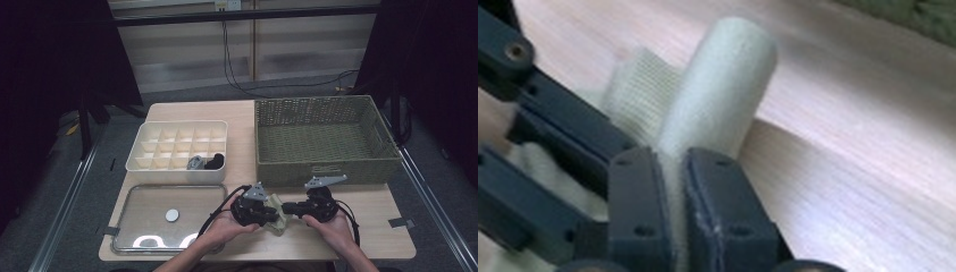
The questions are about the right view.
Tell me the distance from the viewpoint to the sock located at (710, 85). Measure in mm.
107

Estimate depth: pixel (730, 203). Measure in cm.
8.1

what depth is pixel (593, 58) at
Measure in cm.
18.7

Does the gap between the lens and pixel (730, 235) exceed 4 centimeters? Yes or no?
Yes

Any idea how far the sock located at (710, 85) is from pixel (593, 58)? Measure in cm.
9.2

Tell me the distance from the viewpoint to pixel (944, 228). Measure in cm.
13.0

